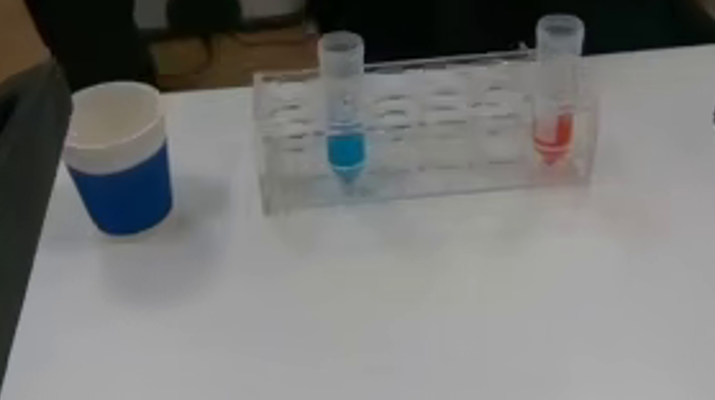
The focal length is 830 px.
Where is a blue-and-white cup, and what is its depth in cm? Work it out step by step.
Pixel: (119, 167)
Endpoints: (108, 83), (124, 233)
Size in pixels = sqrt((124 - 108)^2 + (233 - 83)^2) = 151 px
Physical size: about 10.6 cm
Distance = focal length * physical size / size in pixels = 830 * 10.6 / 151 = 58.3 cm
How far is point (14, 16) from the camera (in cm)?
245.2
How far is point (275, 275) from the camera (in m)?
0.54
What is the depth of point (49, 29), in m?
1.74
